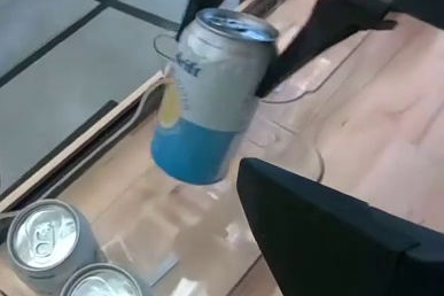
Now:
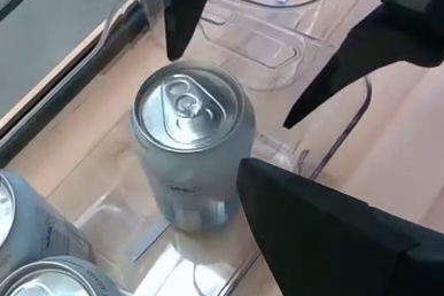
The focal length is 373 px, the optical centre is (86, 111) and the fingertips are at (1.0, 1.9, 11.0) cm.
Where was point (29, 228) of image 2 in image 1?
[88, 244]
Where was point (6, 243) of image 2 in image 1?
[73, 252]
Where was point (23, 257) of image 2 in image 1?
[82, 262]
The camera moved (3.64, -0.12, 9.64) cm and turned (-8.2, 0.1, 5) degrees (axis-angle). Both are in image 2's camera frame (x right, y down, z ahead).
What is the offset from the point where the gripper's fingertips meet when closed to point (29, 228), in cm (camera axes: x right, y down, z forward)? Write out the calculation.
In image 1: (88, 244)
Lens distortion: small
With the camera's turn undone = (88, 244) rotated by (8.2, -0.1, -5) degrees = (96, 186)
Parallax in x = 96 - 29 = 67 px
Pixels from centre = 96 - 86 = 10 px
Depth = (focal length * move right - pixels from centre * move ahead) / parallax = (373 * 3.64 - 10 * 9.64) / 67 = (1357.72 - 96.4) / 67 = 1261.32 / 67 = 18.8 cm
Right of the camera = (x - centre x) * depth / focal length = (29 - 86) * 18.8 / 373 = -2.9 cm
Down from the camera = (y - centre y) * depth / focal length = (228 - 111) * 18.8 / 373 = 5.9 cm
From the fingertips = (right, down, depth) - fingertips = (-2.9, 5.9, 18.8) - (1.0, 1.9, 11.0) = (-3.9, 4.0, 7.8) cm
Is that point where the fingertips would close? no
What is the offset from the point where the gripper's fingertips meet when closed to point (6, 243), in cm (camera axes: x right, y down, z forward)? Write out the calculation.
In image 1: (73, 252)
Lens distortion: small
With the camera's turn undone = (73, 252) rotated by (8.2, -0.1, -5) degrees = (82, 194)
Parallax in x = 82 - 6 = 76 px
Pixels from centre = 82 - 86 = -4 px
Depth = (focal length * move right - pixels from centre * move ahead) / parallax = (373 * 3.64 - (-4) * 9.64) / 76 = (1357.72 - (-38.56)) / 76 = 1396.28 / 76 = 18.4 cm
Right of the camera = (x - centre x) * depth / focal length = (6 - 86) * 18.4 / 373 = -3.9 cm
Down from the camera = (y - centre y) * depth / focal length = (243 - 111) * 18.4 / 373 = 6.5 cm
From the fingertips = (right, down, depth) - fingertips = (-3.9, 6.5, 18.4) - (1.0, 1.9, 11.0) = (-4.9, 4.6, 7.4) cm
Is that point where the fingertips would close? no
